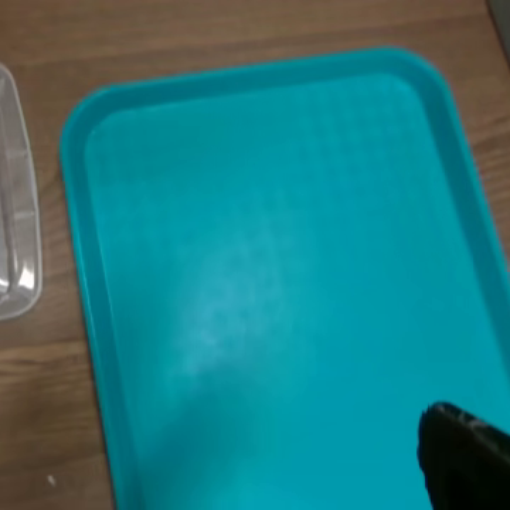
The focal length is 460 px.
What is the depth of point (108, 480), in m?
0.30
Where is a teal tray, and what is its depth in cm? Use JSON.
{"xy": [301, 303], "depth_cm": 32.8}
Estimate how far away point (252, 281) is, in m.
0.33
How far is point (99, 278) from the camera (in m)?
0.31
